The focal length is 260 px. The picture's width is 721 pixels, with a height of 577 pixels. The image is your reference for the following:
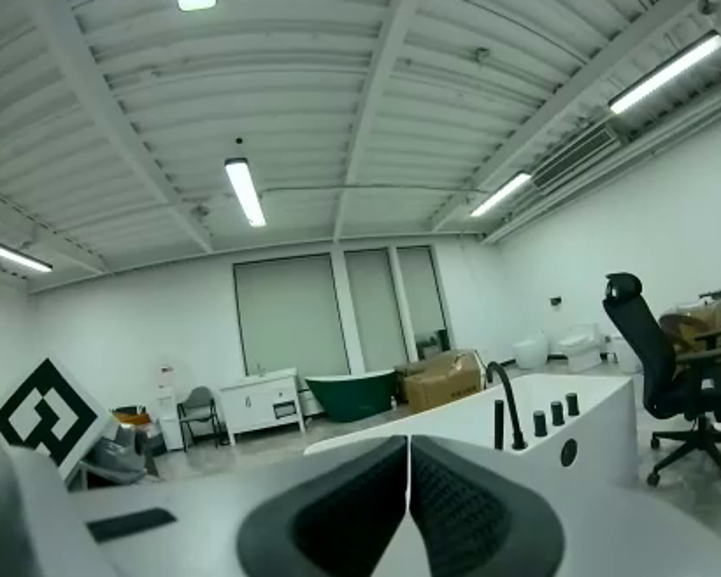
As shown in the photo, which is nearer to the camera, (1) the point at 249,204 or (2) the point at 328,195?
(1) the point at 249,204

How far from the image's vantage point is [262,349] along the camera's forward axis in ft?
12.938

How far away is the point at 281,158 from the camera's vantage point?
2574 mm

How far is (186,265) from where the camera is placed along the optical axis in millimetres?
3908

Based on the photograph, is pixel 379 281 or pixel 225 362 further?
pixel 379 281

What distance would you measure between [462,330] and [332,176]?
3.281 m

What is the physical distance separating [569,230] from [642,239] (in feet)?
3.875

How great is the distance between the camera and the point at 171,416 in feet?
10.074

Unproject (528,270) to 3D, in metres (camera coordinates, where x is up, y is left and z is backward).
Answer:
(0.357, -3.034, -4.209)

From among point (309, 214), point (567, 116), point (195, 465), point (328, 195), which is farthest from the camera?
point (309, 214)

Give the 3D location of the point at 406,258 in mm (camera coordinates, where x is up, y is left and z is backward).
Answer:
(545, -814, -4732)

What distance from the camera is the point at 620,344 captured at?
7.180 ft

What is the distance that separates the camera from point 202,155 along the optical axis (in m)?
2.255

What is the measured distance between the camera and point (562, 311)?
11.649ft

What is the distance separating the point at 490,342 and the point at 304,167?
413.5 centimetres

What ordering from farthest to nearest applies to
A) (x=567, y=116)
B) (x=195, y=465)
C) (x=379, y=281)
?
(x=379, y=281)
(x=195, y=465)
(x=567, y=116)

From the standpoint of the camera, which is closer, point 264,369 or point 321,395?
point 321,395

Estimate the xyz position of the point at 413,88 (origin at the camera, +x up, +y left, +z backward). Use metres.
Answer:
(1.674, -0.376, -1.905)

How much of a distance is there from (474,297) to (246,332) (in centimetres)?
394.5

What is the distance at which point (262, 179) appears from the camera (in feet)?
9.342

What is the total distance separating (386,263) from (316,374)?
2196mm

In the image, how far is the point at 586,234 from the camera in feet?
9.814

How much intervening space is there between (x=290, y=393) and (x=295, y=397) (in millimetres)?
83
